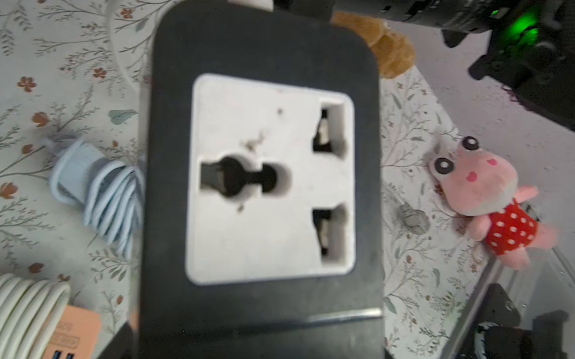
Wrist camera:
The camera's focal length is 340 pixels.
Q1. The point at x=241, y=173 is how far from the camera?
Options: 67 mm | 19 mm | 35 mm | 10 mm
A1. 67 mm

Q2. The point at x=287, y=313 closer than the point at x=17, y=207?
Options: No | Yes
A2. Yes

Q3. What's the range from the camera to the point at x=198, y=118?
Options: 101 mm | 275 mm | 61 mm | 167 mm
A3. 61 mm

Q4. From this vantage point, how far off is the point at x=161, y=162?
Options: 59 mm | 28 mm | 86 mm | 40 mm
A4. 59 mm

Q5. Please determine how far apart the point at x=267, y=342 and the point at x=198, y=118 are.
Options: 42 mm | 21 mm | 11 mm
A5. 42 mm

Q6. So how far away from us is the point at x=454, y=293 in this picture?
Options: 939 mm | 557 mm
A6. 557 mm

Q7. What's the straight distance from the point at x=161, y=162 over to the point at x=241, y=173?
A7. 16 mm

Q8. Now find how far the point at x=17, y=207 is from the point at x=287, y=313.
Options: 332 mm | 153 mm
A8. 332 mm

